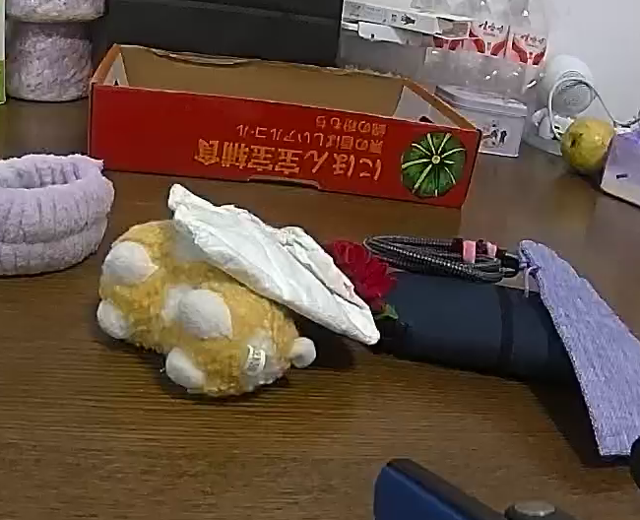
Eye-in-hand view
> What's the depth of the surface at (465, 433) in this frame?
33.6 centimeters.
> What's the depth of the surface at (608, 459) in this frame?
33.5 centimeters.
> What's the depth of the surface at (383, 98) in this frame?
81.9 centimeters.
> What's the depth of the surface at (46, 425) in this frame?
28.1 centimeters.
> What's the depth of the surface at (604, 252) in this frame?
61.6 centimeters.
> What's the depth of the surface at (404, 444) in this frame?
31.9 centimeters.
> Looking at this photo, what's the depth of the surface at (213, 233)?
30.4 centimeters.
